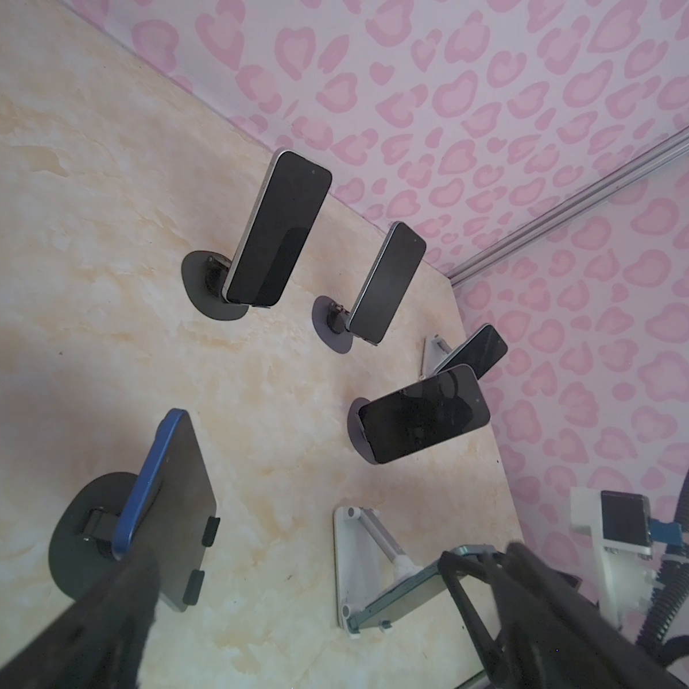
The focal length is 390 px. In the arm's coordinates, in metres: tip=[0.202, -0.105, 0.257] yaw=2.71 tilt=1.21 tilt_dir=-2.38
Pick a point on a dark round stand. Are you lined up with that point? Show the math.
Dark round stand: at (204, 268)
Going straight down, the gripper lands at: (45, 603)
Gap right in the picture ≈ 0.052 m
Gap up in the picture ≈ 0.299 m
Picture right, in the arm's axes = (cos(yaw), sin(yaw)) = (cos(2.71), sin(2.71)) = (-0.908, 0.418)
Picture up, in the arm's axes = (-sin(yaw), cos(yaw)) = (-0.418, -0.908)
Move = gap right · picture right + gap up · picture up = 0.052 · (-0.908, 0.418) + 0.299 · (-0.418, -0.908) = (-0.172, -0.250) m
New position = tip + move = (0.202, -0.105) + (-0.172, -0.250) = (0.030, -0.355) m
Distance to move = √((-0.172)² + (-0.250)²) = 0.303 m
Lined up (within 0.02 m)? 0.303 ≥ 0.02, so no
